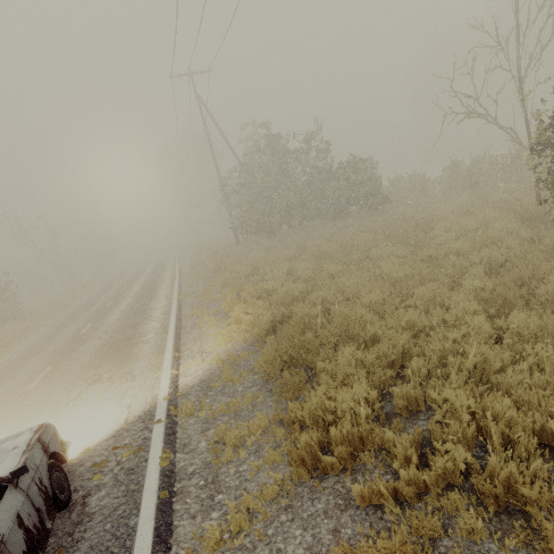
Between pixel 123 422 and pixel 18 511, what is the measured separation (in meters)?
2.79

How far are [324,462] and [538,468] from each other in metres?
1.86

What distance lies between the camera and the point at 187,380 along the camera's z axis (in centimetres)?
689

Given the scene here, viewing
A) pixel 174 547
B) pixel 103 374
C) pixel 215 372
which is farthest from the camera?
pixel 103 374

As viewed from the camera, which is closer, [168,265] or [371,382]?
[371,382]

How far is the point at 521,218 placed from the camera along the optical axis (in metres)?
9.81

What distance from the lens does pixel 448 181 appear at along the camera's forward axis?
1897 centimetres

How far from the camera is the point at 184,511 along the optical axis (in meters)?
3.66

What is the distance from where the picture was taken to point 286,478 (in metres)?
3.65

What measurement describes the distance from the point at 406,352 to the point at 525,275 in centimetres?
251

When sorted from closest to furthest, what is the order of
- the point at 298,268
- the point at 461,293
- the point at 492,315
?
the point at 492,315 < the point at 461,293 < the point at 298,268

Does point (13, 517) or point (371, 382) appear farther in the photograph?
point (371, 382)

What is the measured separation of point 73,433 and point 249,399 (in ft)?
10.1

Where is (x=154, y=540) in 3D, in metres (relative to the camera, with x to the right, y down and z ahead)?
(-1.18, 2.55, 3.28)

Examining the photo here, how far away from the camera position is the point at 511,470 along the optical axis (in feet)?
9.04

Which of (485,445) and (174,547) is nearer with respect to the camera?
(174,547)

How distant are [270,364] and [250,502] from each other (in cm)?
247

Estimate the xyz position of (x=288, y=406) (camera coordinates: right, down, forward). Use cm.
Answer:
(15, 171, 462)

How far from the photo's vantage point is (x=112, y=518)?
3.68m

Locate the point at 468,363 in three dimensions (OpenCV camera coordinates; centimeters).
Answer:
(229, 105, 434)
